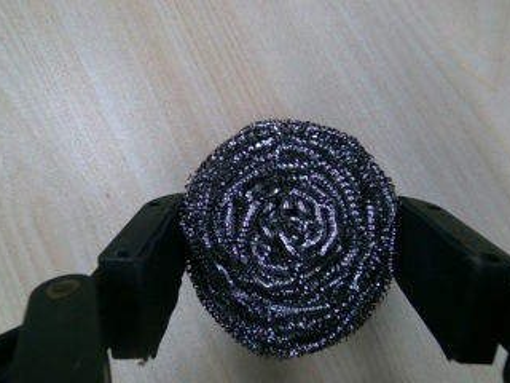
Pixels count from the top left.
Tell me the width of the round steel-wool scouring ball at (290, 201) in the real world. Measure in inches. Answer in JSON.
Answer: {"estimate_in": 1.9}
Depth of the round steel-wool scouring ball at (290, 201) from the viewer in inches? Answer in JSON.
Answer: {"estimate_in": 3.0}
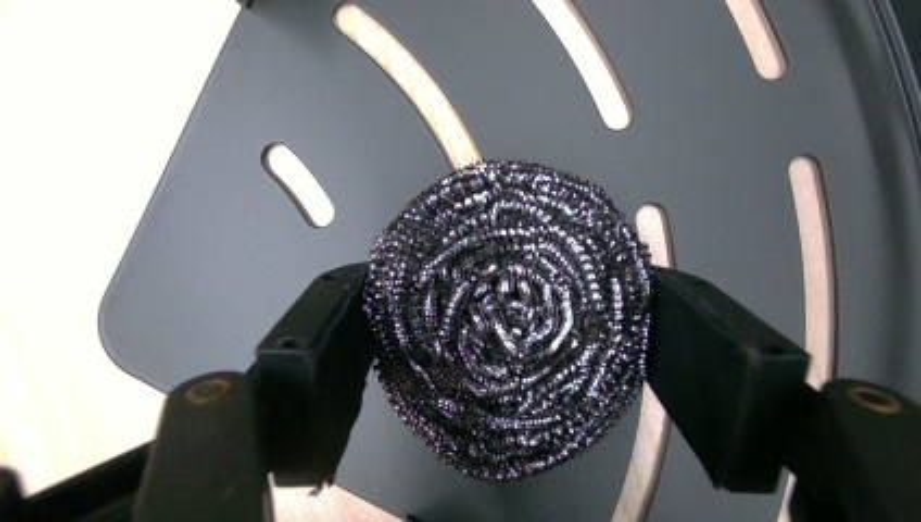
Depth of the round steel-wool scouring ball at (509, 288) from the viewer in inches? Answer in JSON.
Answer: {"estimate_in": 2.9}
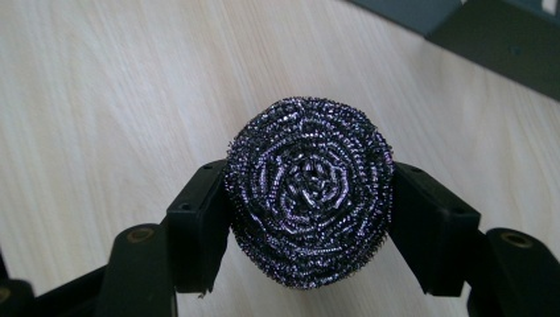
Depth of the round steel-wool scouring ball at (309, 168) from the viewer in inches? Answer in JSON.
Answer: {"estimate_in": 2.9}
